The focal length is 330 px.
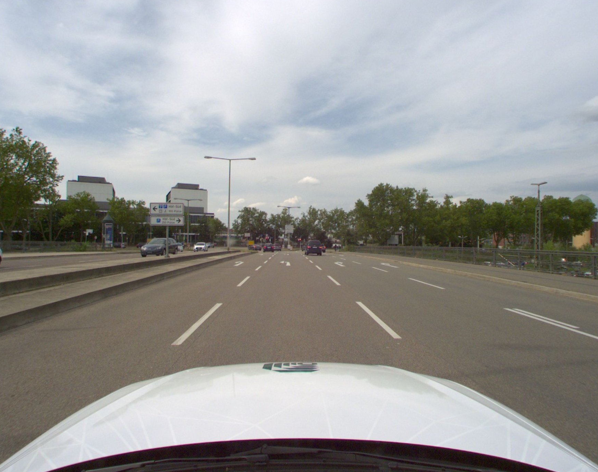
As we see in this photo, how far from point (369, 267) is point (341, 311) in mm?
12541

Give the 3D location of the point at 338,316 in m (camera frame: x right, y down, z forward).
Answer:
(0.75, 1.56, 6.62)

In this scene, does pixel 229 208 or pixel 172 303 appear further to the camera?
pixel 229 208

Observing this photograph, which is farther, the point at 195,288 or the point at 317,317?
the point at 195,288

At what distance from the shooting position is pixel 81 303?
24.7ft

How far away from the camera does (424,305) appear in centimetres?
801

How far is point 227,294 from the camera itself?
9.16 m

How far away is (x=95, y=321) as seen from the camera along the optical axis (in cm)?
614

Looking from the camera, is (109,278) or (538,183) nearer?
(109,278)

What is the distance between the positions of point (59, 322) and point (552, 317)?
32.4ft

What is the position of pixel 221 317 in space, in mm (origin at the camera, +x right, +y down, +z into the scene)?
(-1519, 1570, 6436)

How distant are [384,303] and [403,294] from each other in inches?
67.1

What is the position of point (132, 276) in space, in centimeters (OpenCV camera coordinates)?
(-569, 136, 1114)

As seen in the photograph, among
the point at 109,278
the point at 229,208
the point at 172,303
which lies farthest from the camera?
the point at 229,208

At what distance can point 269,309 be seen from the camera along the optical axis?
7261 mm

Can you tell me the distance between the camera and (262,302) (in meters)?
8.04

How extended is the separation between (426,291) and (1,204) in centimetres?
7612

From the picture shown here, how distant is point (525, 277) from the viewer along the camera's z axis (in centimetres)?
1356

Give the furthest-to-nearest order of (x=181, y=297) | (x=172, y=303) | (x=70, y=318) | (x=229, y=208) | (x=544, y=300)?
(x=229, y=208), (x=544, y=300), (x=181, y=297), (x=172, y=303), (x=70, y=318)

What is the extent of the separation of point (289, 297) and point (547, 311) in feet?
19.4

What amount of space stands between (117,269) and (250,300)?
259 inches

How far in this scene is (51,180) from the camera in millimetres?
63511

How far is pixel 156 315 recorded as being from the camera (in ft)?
21.6
